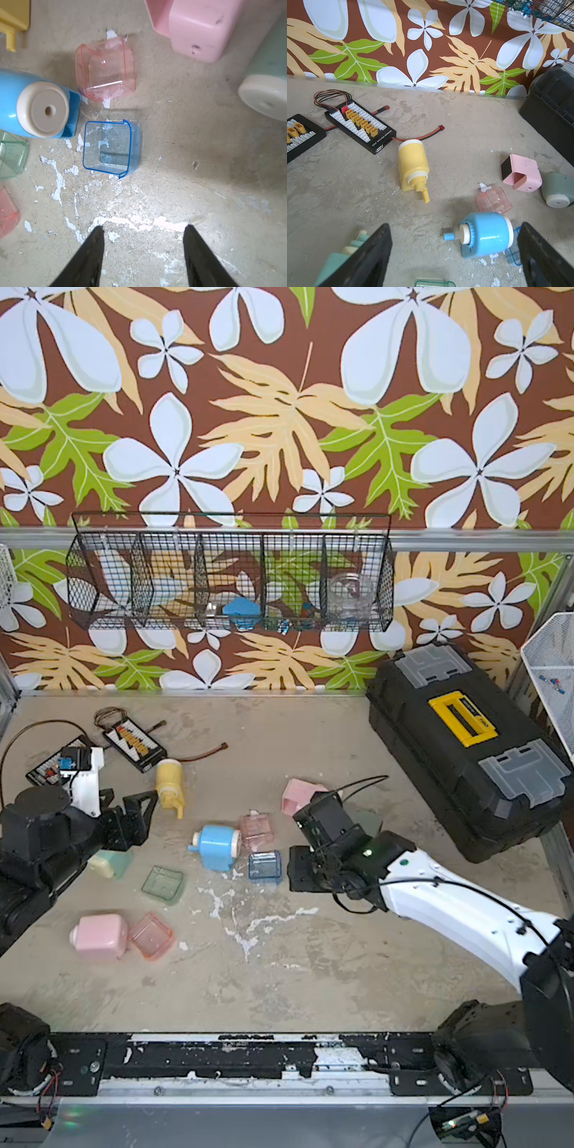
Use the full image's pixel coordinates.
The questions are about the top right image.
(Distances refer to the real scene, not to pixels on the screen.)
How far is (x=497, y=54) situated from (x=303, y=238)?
0.63 meters

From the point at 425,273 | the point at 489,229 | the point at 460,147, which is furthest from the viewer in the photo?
the point at 460,147

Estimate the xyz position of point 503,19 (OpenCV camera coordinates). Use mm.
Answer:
(211, -335, 429)

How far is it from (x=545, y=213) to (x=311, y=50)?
69.5 cm

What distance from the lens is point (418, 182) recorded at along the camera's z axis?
10.87 inches

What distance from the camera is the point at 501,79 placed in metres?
0.59

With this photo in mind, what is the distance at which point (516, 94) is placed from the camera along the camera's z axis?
65.1cm

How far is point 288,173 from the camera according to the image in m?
0.33

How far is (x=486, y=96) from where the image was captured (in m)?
0.60

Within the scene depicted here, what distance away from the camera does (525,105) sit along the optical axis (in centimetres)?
52.3

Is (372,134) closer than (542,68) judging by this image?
Yes

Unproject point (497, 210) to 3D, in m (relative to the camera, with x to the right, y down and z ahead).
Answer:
(0.150, 0.138, 0.338)

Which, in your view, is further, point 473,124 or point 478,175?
point 473,124

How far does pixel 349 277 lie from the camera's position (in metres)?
0.07

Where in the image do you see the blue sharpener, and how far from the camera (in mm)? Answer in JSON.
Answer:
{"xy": [488, 233], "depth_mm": 230}

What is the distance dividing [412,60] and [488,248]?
48.8 cm

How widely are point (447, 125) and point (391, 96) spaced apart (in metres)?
0.18

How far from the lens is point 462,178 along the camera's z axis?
0.37 m
